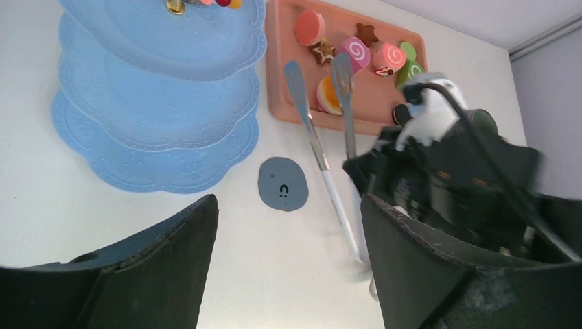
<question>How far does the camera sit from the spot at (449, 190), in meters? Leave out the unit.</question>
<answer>0.208</answer>
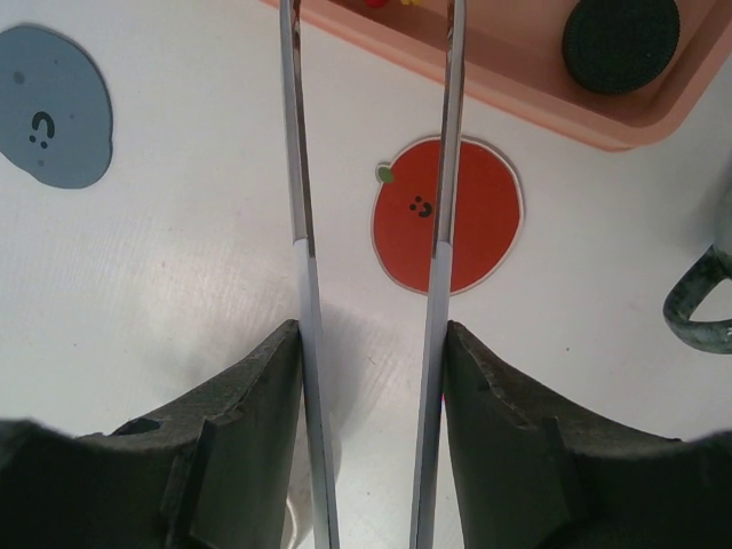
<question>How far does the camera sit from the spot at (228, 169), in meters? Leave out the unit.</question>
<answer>0.282</answer>
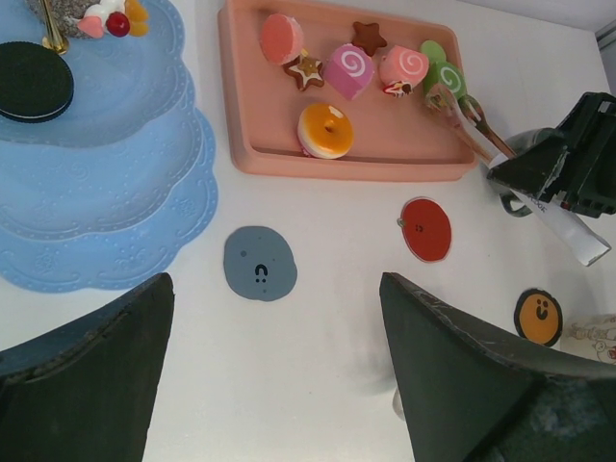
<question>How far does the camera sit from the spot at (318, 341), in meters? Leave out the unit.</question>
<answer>0.473</answer>
